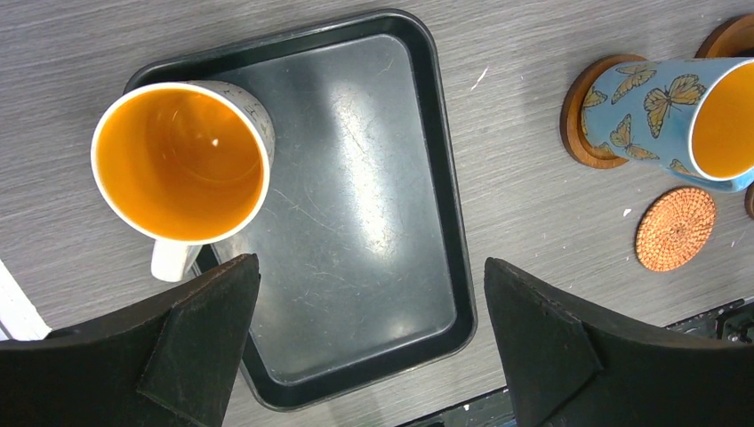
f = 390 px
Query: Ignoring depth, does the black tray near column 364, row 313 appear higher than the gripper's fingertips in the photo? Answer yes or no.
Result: No
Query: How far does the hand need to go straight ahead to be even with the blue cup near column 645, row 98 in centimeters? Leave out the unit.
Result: 17.7
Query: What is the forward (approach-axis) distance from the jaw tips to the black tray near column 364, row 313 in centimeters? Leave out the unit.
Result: 9.8
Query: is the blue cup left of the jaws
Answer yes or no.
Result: No
